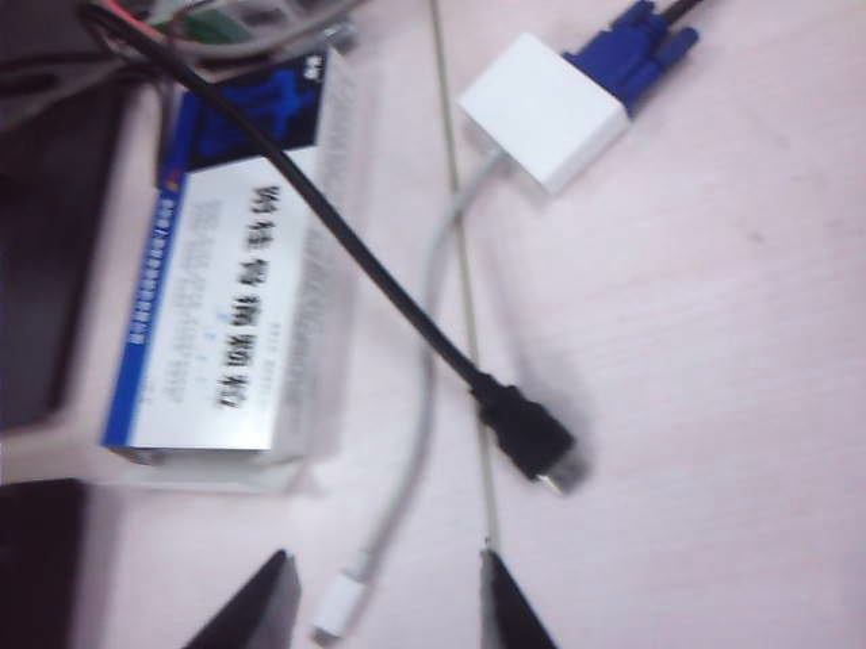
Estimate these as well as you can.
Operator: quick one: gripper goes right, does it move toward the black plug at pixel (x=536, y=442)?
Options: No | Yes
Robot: Yes
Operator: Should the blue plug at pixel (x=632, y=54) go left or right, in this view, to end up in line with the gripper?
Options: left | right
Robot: left
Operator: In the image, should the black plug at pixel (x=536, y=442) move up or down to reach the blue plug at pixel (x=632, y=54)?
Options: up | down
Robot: up
